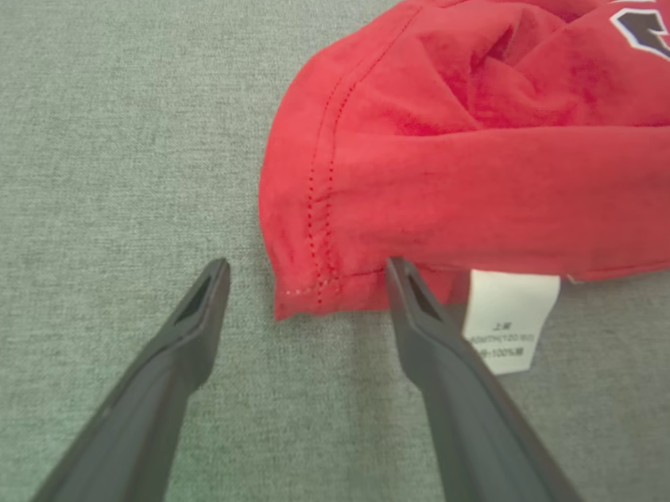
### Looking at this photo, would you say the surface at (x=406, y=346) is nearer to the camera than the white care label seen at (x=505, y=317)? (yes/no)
yes

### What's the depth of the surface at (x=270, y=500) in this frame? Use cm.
Close to 9.7 centimetres.

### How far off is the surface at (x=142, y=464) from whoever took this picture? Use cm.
Estimated at 5.7 centimetres.

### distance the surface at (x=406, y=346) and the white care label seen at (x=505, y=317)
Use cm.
I get 5.1 centimetres.

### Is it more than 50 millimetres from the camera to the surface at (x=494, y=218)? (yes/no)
yes

